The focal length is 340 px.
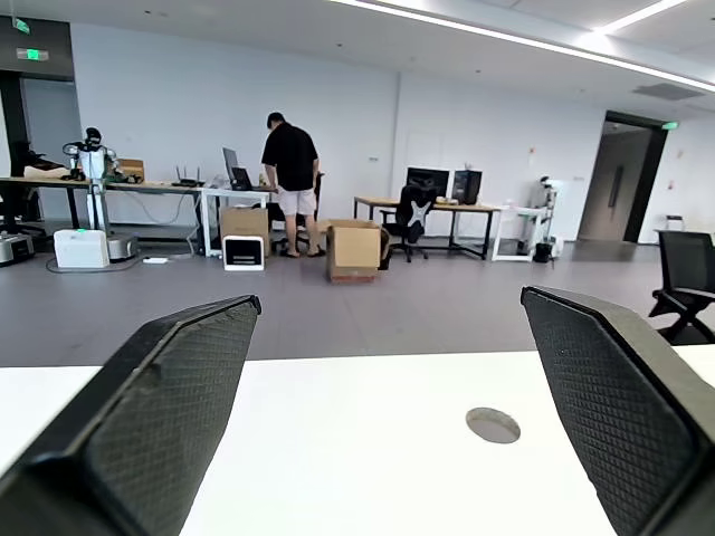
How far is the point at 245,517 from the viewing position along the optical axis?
0.253 m

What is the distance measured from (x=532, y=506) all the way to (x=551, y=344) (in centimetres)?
27.5

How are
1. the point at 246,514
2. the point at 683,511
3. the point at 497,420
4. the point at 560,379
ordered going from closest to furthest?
the point at 683,511
the point at 560,379
the point at 246,514
the point at 497,420

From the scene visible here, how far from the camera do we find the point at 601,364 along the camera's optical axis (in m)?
0.066

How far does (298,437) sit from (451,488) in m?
0.148

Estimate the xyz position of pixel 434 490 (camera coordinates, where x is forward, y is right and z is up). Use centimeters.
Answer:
(28.9, 5.5, -17.4)

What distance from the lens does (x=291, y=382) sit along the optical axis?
41.0cm

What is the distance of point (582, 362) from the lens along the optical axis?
7.2cm

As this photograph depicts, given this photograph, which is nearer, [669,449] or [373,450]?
[669,449]

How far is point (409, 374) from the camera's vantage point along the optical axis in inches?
17.69

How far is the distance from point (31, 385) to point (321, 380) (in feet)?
1.052

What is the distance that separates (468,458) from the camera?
327 mm

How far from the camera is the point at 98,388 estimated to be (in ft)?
0.175

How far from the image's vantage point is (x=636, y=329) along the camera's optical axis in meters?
0.065

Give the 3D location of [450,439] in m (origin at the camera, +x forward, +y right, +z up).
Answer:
(0.348, 0.083, -0.157)

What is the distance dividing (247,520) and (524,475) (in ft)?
0.793

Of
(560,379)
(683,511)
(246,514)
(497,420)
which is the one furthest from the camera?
(497,420)

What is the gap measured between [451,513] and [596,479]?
24.8 cm

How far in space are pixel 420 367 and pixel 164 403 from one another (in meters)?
0.430

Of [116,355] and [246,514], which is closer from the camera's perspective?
[116,355]

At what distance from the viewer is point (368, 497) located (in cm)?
27.7

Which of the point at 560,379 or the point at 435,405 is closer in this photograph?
the point at 560,379

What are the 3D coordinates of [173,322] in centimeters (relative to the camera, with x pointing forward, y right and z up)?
(6.8, -3.9, -0.7)
